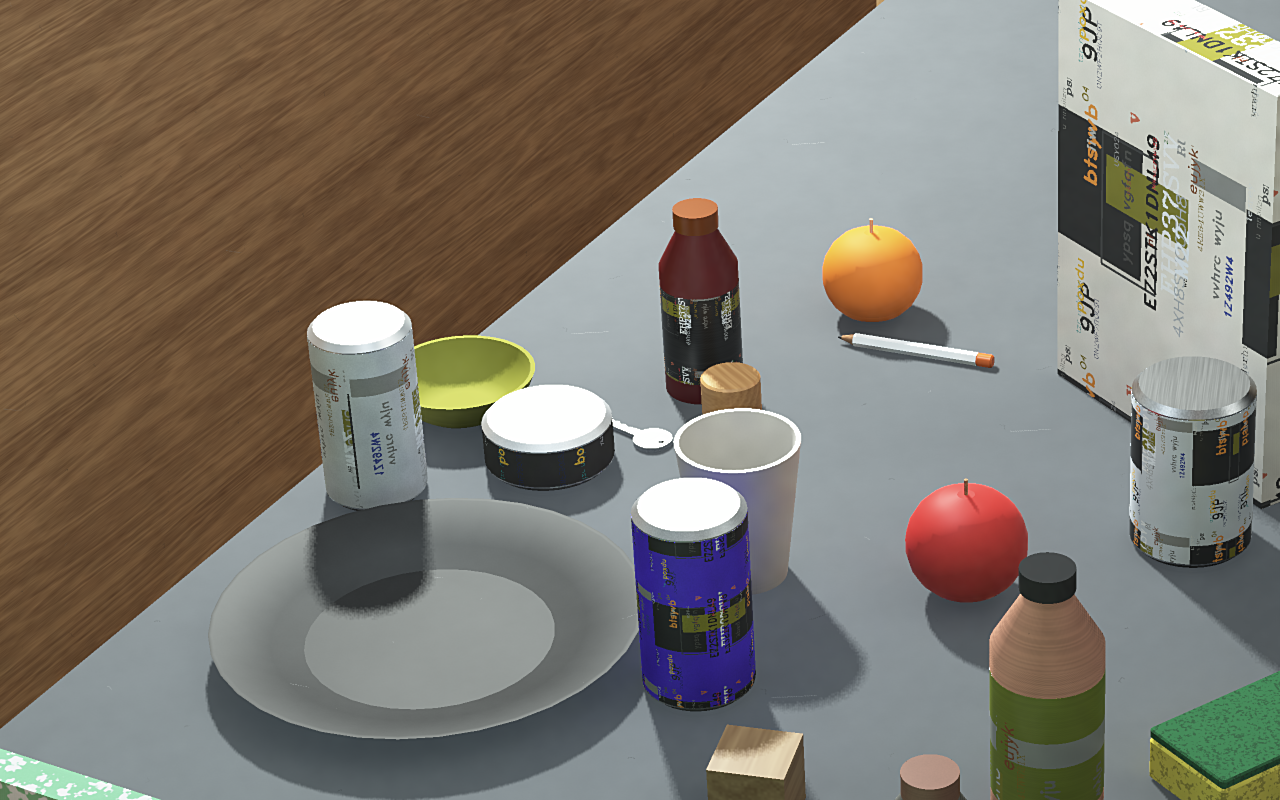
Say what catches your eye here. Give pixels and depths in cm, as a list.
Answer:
- pencil [920, 350]: 224.7 cm
- cup [752, 471]: 195.0 cm

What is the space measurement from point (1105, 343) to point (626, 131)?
103.9 cm

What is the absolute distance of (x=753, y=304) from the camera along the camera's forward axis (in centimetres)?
233.2

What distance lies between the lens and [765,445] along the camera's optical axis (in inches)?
79.40

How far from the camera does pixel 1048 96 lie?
8.555ft

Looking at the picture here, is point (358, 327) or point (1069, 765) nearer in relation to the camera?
point (1069, 765)

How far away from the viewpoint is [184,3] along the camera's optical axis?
2479 millimetres

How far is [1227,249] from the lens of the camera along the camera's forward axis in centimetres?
200.5

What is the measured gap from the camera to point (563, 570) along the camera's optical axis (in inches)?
79.60

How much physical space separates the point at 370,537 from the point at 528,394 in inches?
6.60

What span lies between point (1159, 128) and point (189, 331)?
867mm

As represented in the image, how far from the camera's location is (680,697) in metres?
1.895

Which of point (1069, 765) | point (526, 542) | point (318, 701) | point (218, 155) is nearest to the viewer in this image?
point (1069, 765)

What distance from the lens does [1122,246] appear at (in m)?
2.105

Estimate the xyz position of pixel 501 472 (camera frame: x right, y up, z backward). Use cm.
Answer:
(-8.9, -4.7, -213.0)

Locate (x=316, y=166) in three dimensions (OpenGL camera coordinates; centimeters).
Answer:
(-26.2, 18.9, -267.7)

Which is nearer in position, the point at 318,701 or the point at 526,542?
the point at 318,701

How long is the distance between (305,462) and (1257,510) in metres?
0.961
